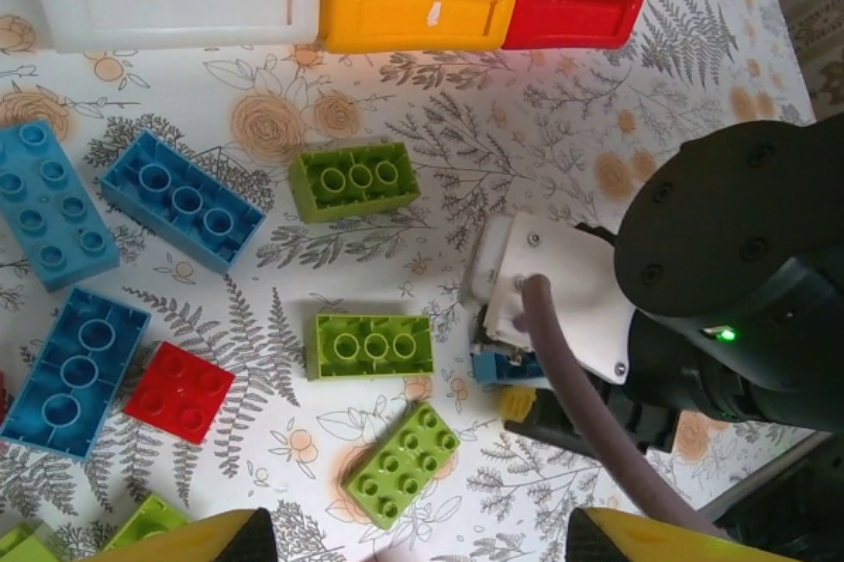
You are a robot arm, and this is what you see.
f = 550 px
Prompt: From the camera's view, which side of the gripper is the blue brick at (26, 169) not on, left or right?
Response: right

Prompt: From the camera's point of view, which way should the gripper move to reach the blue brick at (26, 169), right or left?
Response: left

